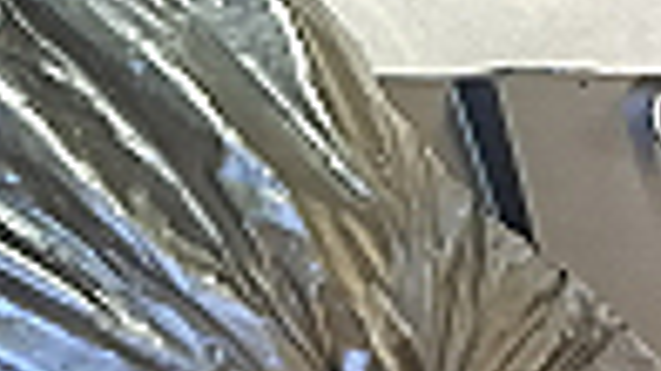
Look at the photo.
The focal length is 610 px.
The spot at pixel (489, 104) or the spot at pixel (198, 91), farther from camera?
The spot at pixel (489, 104)
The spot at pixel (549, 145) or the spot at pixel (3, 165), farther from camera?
The spot at pixel (549, 145)
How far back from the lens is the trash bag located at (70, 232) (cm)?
13.6 centimeters
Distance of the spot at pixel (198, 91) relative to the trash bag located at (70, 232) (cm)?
4.5 centimeters
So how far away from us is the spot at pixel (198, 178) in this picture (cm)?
13.5 centimeters
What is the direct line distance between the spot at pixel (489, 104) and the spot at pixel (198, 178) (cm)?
47.2 centimeters
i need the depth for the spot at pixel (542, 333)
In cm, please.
14.9 centimeters
